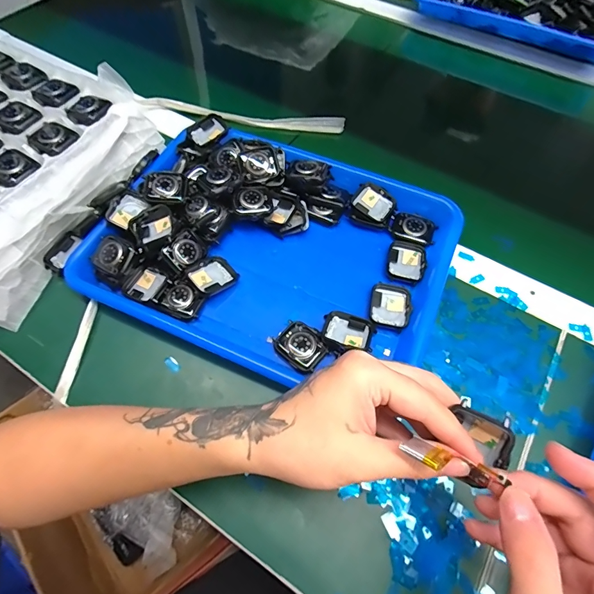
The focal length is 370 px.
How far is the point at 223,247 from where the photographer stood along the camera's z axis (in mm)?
378

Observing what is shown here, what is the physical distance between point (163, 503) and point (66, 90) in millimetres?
834

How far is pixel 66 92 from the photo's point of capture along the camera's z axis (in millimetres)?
396

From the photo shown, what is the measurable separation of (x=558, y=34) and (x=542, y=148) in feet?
1.583

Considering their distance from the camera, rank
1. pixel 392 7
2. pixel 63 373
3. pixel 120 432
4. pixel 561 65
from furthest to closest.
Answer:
pixel 392 7 > pixel 561 65 > pixel 63 373 > pixel 120 432

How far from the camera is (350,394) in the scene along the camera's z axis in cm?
19.8

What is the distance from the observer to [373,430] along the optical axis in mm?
207

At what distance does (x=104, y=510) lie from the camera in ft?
2.744

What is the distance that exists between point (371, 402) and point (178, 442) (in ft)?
0.399

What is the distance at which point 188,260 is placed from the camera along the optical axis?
36.0 cm

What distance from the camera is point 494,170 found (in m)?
1.024

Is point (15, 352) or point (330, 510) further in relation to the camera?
point (15, 352)

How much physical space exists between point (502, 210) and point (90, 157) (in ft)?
3.412

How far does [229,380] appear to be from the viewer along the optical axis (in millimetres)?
332

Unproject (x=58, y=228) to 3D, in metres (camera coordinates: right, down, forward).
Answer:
(-0.241, -0.069, 0.372)

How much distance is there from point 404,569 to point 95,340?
0.316 m

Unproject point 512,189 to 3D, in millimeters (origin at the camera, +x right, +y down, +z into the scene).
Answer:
(600, -299, 1022)

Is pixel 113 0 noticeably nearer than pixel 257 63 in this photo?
Yes

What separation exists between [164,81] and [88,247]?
28.81 inches

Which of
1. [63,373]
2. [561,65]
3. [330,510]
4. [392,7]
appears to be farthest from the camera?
[392,7]

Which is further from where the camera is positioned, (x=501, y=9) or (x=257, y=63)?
(x=257, y=63)

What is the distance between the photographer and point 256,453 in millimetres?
210

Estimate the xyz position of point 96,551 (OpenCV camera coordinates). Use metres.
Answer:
(-0.453, 0.577, 0.830)
